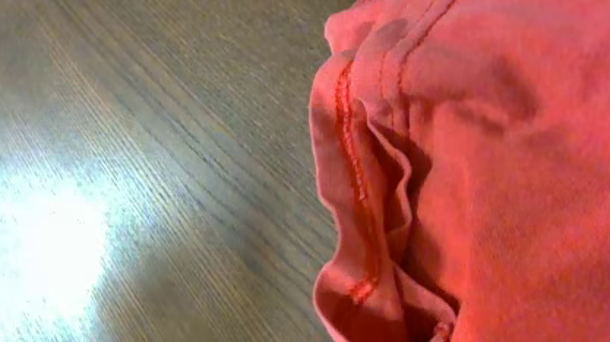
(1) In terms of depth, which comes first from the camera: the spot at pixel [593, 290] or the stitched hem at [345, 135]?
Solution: spot at pixel [593, 290]
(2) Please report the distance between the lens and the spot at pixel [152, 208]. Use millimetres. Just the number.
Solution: 228
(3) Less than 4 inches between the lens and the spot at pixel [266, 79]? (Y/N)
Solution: N
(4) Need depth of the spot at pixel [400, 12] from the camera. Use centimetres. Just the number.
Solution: 16
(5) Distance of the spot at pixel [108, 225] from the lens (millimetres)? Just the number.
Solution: 237
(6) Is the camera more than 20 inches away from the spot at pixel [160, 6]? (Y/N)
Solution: N
